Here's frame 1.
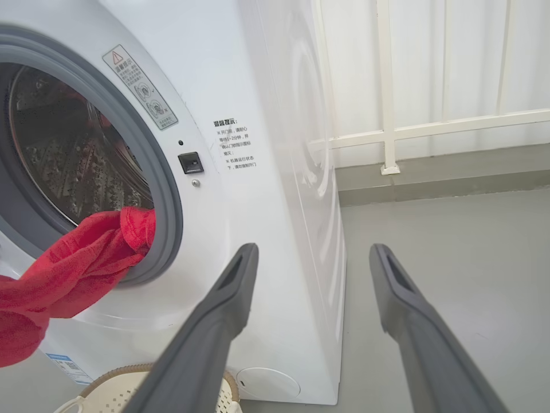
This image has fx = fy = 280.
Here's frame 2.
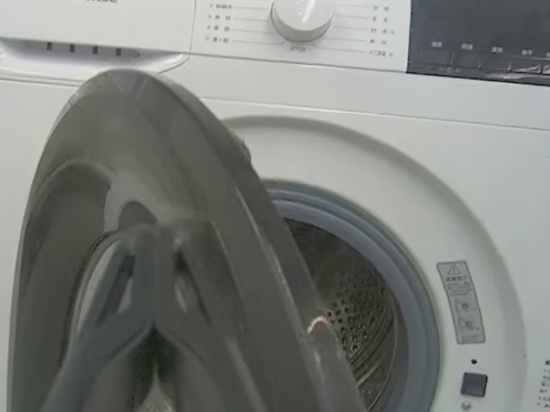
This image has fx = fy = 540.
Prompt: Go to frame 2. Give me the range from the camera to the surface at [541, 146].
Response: 491 mm

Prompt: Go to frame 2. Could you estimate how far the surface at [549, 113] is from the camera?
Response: 488 mm

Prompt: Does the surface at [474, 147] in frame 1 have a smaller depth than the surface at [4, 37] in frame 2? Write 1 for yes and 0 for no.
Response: 0

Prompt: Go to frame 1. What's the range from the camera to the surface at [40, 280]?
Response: 298 mm

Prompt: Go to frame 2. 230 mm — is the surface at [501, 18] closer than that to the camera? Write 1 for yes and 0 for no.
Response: 0

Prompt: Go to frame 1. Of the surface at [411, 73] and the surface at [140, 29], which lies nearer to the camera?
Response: The surface at [140, 29]

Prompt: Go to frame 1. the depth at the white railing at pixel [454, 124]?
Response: 956 mm

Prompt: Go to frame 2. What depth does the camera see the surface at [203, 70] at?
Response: 463 mm

